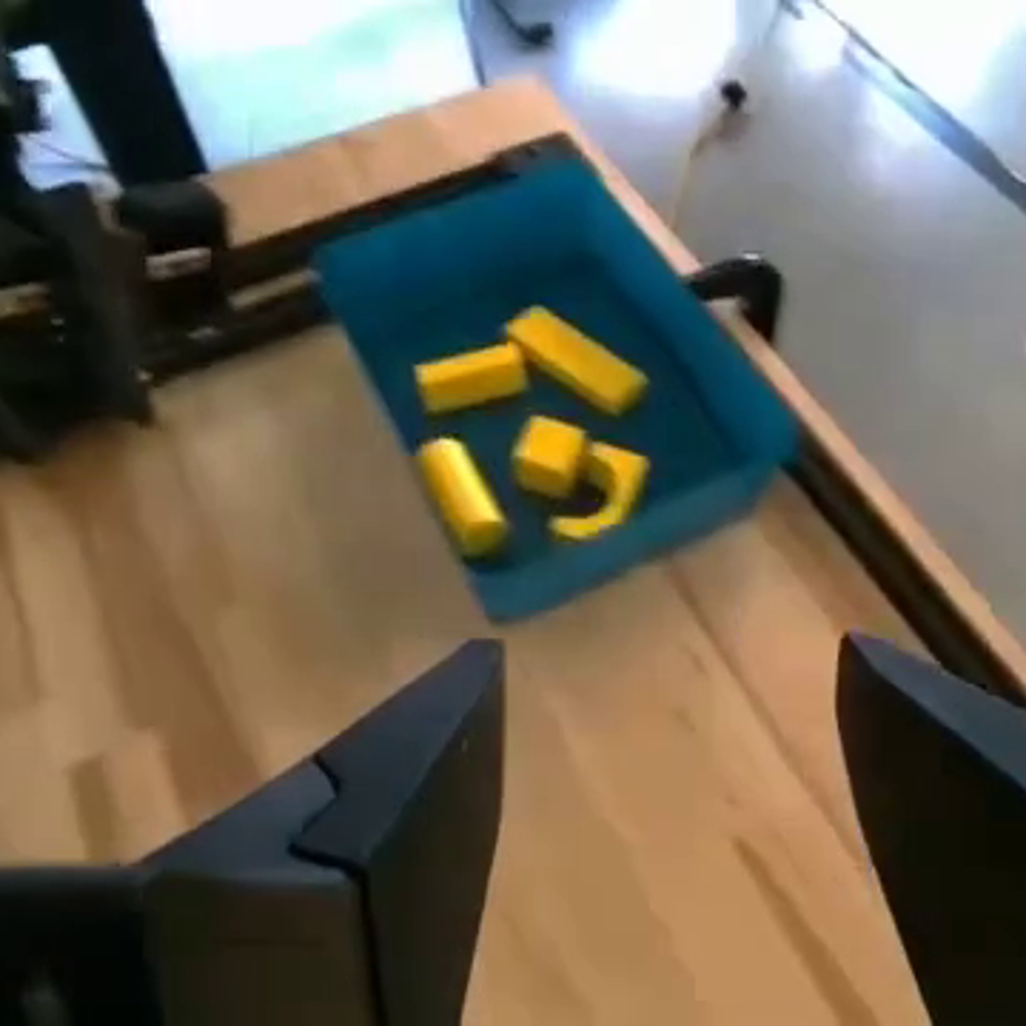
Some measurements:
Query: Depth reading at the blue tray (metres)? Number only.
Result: 0.618
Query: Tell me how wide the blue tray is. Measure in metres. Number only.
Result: 0.191
